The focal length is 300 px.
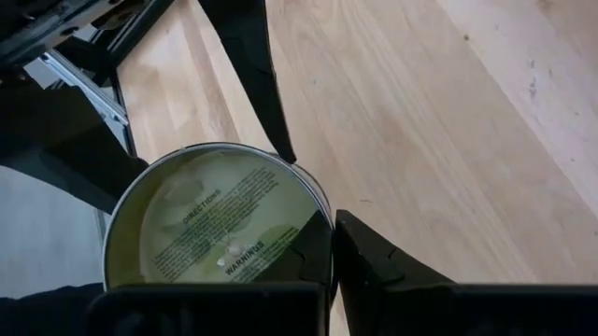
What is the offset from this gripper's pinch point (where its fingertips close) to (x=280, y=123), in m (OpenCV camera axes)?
(-0.018, -0.036, 0.006)

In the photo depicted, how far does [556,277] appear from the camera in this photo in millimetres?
201

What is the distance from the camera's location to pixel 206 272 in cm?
11.7

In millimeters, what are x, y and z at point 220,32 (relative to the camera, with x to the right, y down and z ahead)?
(-25, -44, 95)

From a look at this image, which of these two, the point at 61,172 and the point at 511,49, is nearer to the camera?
the point at 61,172

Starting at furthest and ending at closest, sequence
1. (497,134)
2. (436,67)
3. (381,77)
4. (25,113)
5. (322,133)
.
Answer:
(322,133) > (381,77) > (436,67) > (497,134) > (25,113)

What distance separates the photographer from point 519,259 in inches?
8.36

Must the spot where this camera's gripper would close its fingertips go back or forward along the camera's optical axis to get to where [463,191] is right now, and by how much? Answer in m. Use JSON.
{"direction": "forward", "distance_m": 0.126}

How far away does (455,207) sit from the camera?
237mm

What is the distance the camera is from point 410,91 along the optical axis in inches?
10.40

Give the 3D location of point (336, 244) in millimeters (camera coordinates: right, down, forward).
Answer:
(10, 21, 87)

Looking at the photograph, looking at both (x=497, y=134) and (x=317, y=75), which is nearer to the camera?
(x=497, y=134)

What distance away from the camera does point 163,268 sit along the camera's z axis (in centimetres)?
11.6

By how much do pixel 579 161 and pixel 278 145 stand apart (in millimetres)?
211

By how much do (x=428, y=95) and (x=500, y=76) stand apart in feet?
0.172

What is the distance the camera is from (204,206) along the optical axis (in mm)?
116

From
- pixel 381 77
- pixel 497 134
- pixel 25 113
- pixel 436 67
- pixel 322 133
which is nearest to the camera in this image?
pixel 25 113

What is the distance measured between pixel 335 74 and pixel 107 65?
16.25 inches

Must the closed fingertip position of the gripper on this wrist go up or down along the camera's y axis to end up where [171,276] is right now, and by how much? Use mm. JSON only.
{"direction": "down", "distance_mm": 23}

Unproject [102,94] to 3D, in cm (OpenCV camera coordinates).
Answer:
(-31.2, -11.8, 46.9)

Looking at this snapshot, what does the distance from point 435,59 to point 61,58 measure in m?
0.509

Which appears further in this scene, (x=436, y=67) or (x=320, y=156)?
(x=320, y=156)

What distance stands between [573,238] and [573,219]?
1.2 cm

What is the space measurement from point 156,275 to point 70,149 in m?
0.060

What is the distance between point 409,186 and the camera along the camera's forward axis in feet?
0.845

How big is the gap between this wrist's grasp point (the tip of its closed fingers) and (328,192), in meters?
0.189

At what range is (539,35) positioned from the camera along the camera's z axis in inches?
8.58
